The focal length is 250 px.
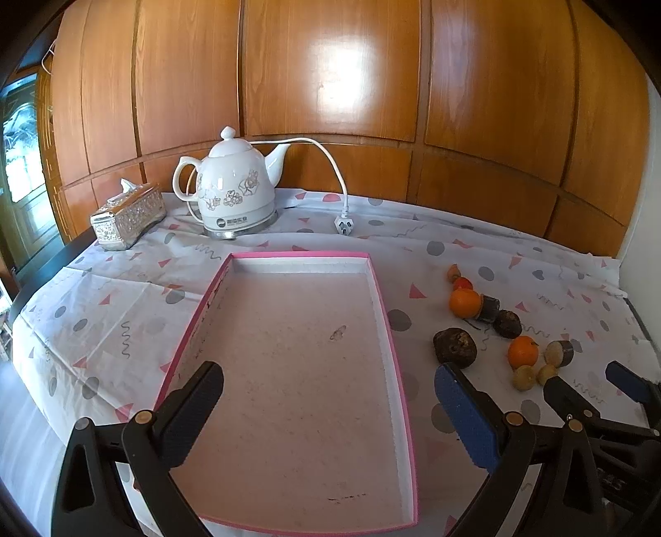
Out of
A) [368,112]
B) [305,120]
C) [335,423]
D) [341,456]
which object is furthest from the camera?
[305,120]

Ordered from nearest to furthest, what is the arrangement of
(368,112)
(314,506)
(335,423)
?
(314,506), (335,423), (368,112)

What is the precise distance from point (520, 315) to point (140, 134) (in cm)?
98.1

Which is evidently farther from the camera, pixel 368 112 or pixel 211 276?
pixel 368 112

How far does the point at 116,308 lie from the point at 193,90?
0.53 m

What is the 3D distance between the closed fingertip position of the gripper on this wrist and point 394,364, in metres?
0.09

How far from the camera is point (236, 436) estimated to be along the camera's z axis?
164 mm

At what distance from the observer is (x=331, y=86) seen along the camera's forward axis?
0.39 m

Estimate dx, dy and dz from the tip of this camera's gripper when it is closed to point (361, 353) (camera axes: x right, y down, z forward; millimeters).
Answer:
(32, 27, 104)

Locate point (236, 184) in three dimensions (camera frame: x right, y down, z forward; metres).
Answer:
(-0.152, -0.170, 0.376)

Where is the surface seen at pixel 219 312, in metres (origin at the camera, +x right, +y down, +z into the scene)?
(-0.126, 0.028, 0.275)

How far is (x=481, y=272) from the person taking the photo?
14.40 inches

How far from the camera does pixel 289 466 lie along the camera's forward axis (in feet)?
0.49

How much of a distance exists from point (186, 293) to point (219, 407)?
7.12 inches

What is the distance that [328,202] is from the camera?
50.2cm

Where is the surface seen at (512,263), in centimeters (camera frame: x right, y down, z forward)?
(33.2, -4.4, 36.8)

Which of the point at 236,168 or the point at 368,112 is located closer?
the point at 236,168

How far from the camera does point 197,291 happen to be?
0.31 meters

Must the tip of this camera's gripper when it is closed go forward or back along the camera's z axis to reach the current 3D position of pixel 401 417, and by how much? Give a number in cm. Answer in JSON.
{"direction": "forward", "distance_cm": 3.1}

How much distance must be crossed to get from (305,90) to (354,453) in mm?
579

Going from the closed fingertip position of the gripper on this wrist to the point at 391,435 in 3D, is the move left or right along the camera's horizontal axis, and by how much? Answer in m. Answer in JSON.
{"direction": "right", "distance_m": 0.049}

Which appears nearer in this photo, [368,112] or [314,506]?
[314,506]

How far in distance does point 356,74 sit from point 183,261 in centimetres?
47.3

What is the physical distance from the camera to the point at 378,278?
334mm

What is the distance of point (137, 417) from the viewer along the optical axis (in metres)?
0.06

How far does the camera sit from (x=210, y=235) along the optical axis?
436 millimetres

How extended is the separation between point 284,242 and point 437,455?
0.35m
